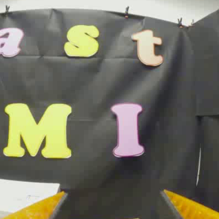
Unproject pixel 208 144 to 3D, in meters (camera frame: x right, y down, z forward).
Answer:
(0.560, 0.213, 0.878)

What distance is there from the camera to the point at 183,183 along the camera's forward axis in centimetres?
93.2

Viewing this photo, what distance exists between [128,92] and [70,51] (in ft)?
1.357

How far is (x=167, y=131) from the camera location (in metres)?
0.965

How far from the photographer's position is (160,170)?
93.1 cm

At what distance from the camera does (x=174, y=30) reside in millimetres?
1066

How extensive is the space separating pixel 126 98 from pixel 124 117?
11.7 cm

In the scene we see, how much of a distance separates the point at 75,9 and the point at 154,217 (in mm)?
1572

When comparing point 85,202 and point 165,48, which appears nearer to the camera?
point 85,202

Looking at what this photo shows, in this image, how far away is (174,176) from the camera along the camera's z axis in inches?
36.67

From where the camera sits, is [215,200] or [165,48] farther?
[165,48]

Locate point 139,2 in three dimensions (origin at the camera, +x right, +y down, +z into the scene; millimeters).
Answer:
(223, -924, 1113)

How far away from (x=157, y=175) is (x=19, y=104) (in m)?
0.888

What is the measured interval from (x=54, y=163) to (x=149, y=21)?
3.776ft

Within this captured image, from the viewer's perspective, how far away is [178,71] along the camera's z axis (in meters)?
1.028

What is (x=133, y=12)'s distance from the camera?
1078 millimetres

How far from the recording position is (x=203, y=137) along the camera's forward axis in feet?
3.031

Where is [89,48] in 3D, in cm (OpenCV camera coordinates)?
(-11.3, -39.9, 96.1)

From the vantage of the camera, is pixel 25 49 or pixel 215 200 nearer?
pixel 215 200

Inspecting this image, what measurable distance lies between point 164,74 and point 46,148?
79.9cm

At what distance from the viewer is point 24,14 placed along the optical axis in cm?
93.2
